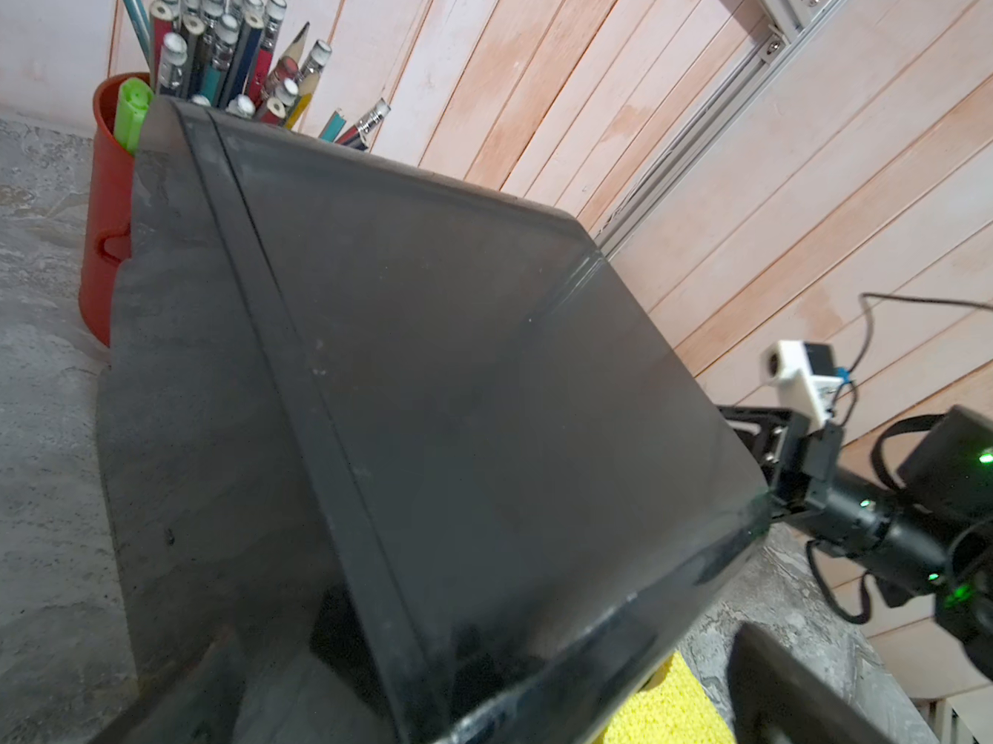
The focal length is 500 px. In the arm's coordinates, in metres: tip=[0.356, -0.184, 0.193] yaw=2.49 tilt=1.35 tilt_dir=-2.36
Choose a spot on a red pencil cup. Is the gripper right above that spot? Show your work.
Red pencil cup: at (112, 166)
Going straight down, the gripper lands at: (483, 648)
Error right in the picture ≈ -0.144 m
Error up in the picture ≈ 0.172 m
Picture right, in the arm's axes = (cos(yaw), sin(yaw)) = (cos(2.49), sin(2.49)) = (-0.795, 0.606)
Picture up, in the arm's axes = (-sin(yaw), cos(yaw)) = (-0.606, -0.795)
Move = error right × picture right + error up × picture up = -0.144 × (-0.795, 0.606) + 0.172 × (-0.606, -0.795) = (0.010, -0.224) m
Target = tip + move = (0.356, -0.184) + (0.010, -0.224) = (0.366, -0.408) m
Length of the move = √(0.010² + (-0.224)²) = 0.224 m
Lined up (within 0.02 m)? 0.224 ≥ 0.02, so no
